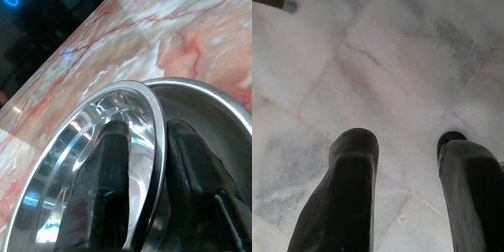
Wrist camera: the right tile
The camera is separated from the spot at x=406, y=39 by 24.7 inches.
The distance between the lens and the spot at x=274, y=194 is 27.4 inches.
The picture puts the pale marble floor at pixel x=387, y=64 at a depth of 25.1 inches.
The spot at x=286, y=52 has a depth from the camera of 26.5 inches.
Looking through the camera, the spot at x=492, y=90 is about 23.9 inches away.
